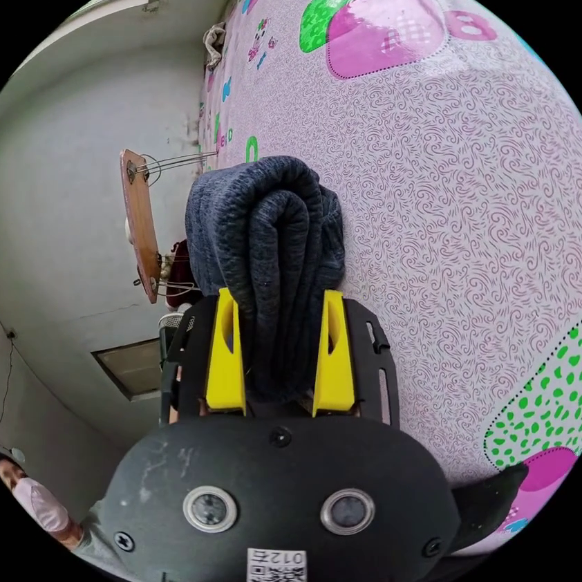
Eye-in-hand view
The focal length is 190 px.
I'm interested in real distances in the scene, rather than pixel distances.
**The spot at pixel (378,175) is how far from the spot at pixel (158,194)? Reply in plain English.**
About 197.3cm.

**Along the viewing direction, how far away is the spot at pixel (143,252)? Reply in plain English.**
Maybe 90.4cm.

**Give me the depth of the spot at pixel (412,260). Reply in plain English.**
That's 15.6cm.

